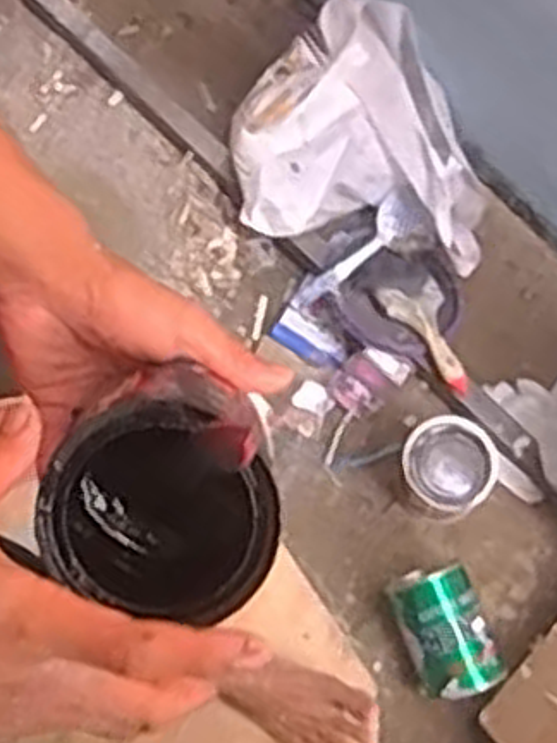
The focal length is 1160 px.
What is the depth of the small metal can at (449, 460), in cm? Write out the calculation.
Endpoints: (449, 414), (449, 519)
Real size ≈ 12.5 cm
Apparent size = 519 − 414 = 105 px
Depth = focal length × real size ÷ apparent size = 1160 × 12.5 ÷ 105 = 138.1 cm
